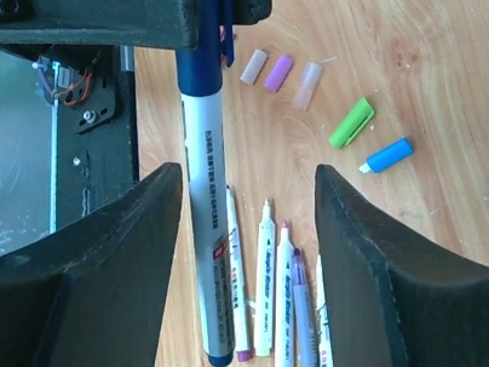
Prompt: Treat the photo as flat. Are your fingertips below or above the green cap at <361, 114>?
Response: below

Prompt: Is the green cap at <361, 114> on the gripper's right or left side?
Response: right

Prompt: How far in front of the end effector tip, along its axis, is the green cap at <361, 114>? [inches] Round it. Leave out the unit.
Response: 5

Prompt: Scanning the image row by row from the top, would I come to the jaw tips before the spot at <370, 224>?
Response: yes

